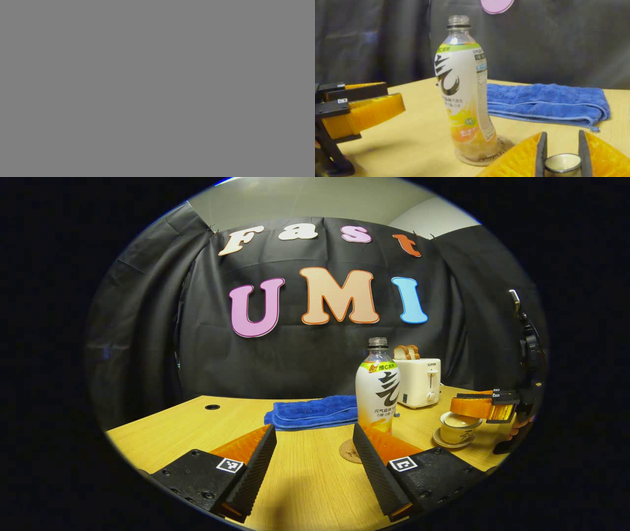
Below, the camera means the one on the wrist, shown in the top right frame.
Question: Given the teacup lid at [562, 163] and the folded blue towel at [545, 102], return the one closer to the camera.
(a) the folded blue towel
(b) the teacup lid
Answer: b

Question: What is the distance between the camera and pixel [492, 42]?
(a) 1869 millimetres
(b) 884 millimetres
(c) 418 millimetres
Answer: b

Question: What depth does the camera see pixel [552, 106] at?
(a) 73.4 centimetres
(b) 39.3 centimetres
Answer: b

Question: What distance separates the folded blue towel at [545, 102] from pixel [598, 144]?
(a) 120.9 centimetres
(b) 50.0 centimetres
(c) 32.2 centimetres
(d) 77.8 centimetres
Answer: c

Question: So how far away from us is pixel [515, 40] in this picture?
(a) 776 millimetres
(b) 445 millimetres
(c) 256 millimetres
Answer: a

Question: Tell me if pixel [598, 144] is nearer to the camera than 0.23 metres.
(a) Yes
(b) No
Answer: a

